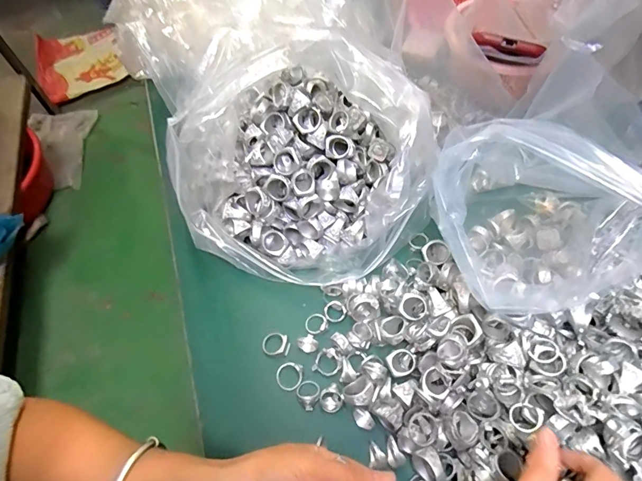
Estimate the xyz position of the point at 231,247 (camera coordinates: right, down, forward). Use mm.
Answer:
(-91, 7, 418)

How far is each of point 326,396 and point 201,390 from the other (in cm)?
11.3

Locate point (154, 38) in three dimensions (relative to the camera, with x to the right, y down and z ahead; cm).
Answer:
(-20.4, -24.6, 50.0)

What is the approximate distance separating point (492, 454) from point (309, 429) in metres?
0.148

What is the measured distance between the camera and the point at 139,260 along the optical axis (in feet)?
4.136

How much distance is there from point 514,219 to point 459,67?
0.211 meters

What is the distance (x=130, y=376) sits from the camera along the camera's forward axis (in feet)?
3.698

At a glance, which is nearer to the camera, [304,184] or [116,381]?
[304,184]

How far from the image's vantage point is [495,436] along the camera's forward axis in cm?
32.3

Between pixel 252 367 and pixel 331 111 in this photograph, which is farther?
pixel 331 111

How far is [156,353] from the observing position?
1.164m

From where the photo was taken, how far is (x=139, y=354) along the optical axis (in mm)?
1144

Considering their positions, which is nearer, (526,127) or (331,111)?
(526,127)

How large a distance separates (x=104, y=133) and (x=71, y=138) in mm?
114

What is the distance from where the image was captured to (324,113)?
0.439m

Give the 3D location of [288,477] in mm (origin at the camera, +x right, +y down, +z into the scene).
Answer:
(-20, 143, 247)

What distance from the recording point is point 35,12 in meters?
1.873

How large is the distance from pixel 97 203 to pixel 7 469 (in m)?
1.209

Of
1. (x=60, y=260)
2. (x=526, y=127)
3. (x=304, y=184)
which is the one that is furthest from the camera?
(x=60, y=260)

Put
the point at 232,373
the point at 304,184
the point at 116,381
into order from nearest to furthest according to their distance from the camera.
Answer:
the point at 232,373
the point at 304,184
the point at 116,381

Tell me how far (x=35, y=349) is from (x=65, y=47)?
3.884 ft

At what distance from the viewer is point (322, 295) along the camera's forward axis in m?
0.410

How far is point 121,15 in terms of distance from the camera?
601 millimetres
